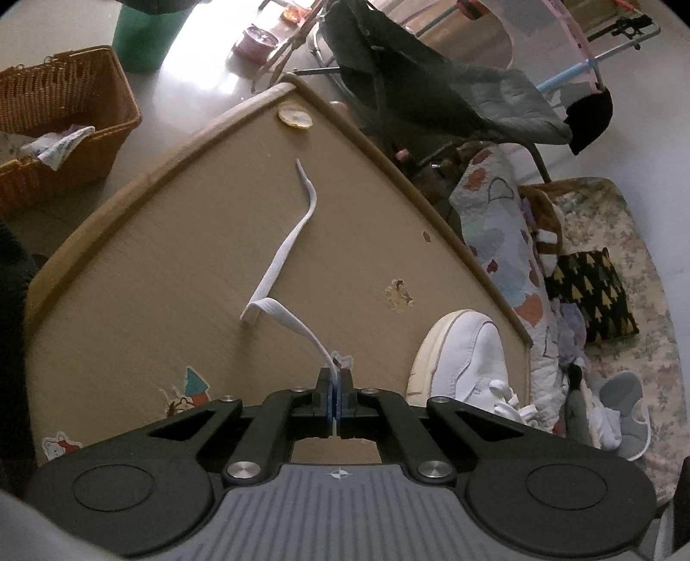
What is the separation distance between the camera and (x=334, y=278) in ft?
0.640

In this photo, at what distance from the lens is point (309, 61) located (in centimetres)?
121.0

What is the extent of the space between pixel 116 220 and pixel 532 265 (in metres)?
1.024

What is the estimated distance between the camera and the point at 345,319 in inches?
7.46

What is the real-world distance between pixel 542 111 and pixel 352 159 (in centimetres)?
92.6

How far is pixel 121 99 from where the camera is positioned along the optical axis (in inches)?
16.73

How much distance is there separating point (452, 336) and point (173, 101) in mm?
913

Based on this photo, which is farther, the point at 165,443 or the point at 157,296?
the point at 157,296

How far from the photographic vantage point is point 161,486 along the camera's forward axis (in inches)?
1.92

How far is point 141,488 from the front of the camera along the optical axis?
0.047 metres

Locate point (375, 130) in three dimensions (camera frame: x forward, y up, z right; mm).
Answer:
(783, 453, 99)

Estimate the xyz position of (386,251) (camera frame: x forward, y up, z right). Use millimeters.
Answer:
(242, 36, 36)

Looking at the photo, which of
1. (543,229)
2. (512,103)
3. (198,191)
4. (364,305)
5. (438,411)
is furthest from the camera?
(543,229)

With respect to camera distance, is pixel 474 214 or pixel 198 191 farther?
pixel 474 214

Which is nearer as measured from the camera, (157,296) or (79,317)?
(79,317)

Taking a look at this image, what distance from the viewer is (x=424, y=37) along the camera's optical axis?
73.57 inches

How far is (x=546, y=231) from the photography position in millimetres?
1022

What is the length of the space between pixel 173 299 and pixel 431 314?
0.195m

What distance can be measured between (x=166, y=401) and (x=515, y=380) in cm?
37.5

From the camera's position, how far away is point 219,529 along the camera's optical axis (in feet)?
0.138

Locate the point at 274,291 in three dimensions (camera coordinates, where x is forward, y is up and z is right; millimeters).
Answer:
(163, 4, -33)

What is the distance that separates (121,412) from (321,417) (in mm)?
76

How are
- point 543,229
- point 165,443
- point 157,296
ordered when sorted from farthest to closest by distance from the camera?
point 543,229 → point 157,296 → point 165,443
